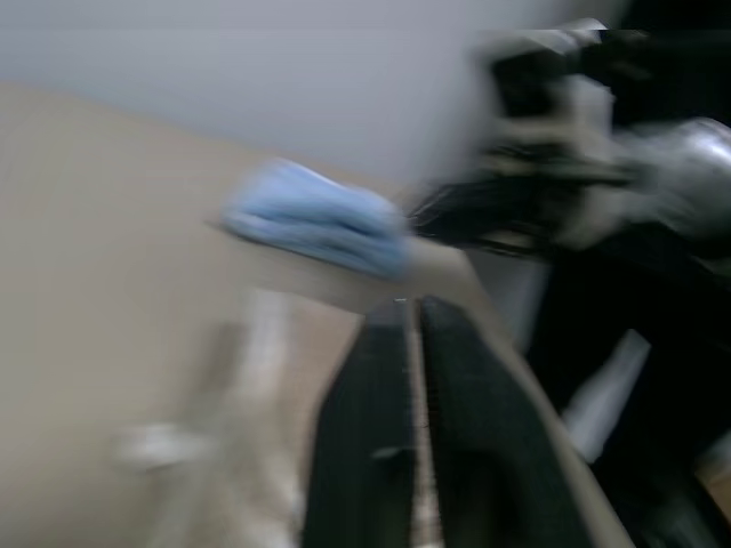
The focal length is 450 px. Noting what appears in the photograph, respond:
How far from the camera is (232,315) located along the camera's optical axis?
0.28 metres

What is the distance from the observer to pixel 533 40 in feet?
0.73

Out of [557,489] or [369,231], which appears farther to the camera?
[369,231]

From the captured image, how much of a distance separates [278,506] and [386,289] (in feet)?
0.72

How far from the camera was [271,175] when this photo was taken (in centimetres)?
44.1

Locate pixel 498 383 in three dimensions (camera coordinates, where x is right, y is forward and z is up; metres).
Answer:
(0.020, 0.068, -0.016)

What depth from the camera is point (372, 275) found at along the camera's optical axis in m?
0.39

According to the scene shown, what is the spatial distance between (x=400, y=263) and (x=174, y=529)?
28.7 cm

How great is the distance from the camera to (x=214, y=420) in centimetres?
20.1

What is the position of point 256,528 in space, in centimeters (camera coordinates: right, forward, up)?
(-3.9, 16.4, -9.2)

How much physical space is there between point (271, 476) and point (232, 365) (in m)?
0.07

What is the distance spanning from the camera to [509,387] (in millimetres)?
68

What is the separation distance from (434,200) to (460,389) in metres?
0.16

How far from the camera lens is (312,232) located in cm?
38.9

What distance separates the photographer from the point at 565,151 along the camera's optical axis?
0.771ft

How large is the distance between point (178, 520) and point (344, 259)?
0.26 metres

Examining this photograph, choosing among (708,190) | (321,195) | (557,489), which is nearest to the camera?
(557,489)

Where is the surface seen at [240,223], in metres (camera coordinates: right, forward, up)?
(-0.103, 0.378, 0.045)

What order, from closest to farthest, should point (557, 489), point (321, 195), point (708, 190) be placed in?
1. point (557, 489)
2. point (708, 190)
3. point (321, 195)

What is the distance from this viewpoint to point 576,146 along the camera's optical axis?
0.23m

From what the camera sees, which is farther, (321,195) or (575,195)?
(321,195)

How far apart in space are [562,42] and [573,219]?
3.63 inches
